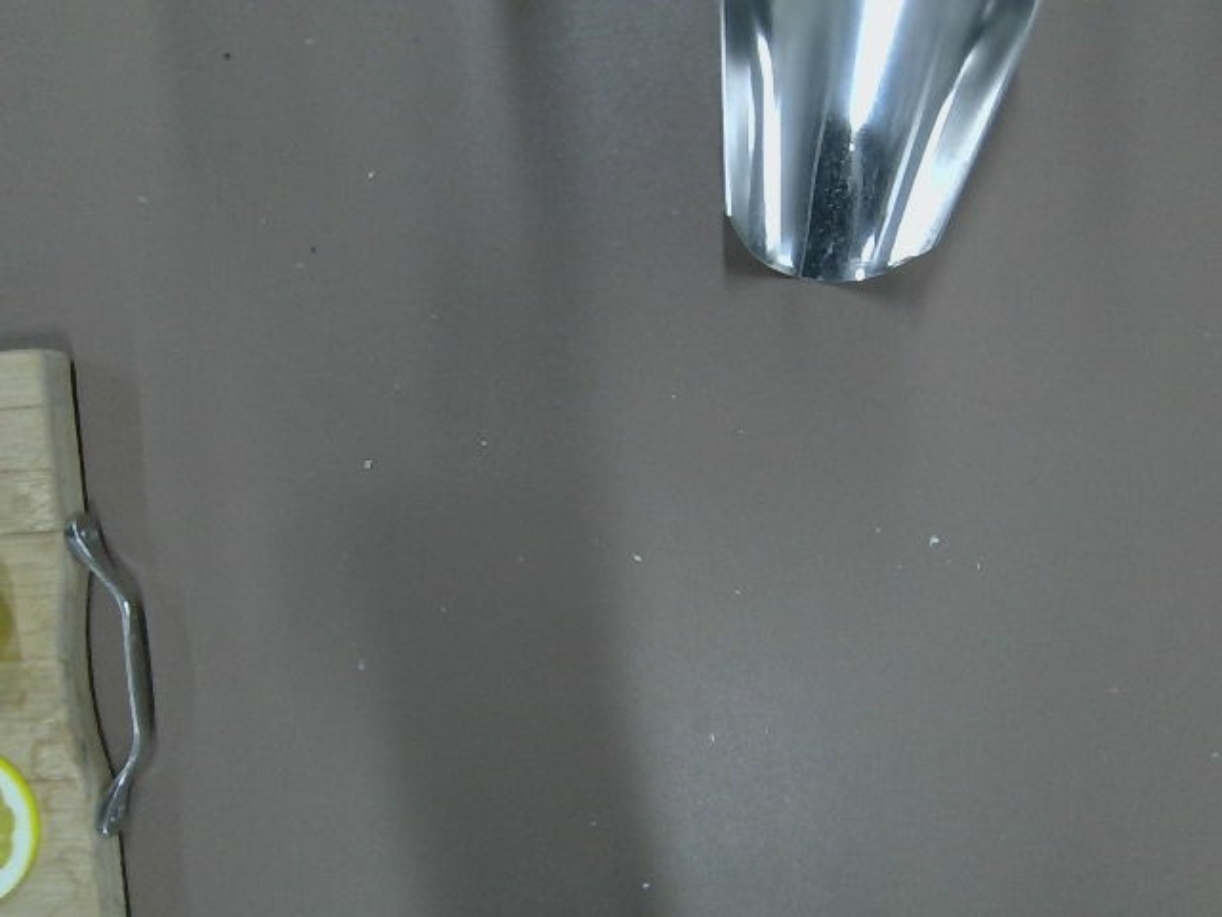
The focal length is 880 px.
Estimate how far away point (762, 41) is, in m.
0.278
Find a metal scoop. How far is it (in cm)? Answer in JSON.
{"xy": [867, 134], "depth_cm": 28.1}
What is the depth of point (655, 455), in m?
0.312
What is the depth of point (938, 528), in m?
0.307
